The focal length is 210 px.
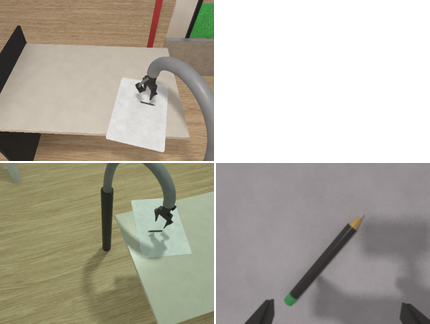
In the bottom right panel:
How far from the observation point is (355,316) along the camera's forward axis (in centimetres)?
19.6

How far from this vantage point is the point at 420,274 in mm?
184

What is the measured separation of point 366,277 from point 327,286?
1.34 inches

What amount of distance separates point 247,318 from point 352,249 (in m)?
0.116

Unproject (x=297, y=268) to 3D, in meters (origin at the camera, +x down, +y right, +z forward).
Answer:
(0.021, -0.022, 0.180)

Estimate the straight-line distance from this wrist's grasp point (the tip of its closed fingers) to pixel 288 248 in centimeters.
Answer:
8.3

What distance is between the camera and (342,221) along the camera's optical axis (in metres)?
0.169

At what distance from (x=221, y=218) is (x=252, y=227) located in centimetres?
2.5

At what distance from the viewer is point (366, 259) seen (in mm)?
179

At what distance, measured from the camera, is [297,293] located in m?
0.177

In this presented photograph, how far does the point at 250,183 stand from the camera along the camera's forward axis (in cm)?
15.8

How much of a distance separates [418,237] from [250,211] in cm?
13.4

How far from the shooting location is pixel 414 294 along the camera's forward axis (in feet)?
0.623

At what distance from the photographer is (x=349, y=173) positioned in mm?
158

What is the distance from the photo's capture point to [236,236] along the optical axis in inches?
6.73

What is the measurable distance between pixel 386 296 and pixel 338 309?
0.044 metres

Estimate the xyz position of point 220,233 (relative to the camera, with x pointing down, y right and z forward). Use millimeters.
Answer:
(-8, -83, 170)

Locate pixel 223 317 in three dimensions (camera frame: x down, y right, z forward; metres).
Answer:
(0.068, -0.092, 0.194)

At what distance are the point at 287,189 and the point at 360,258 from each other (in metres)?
0.081
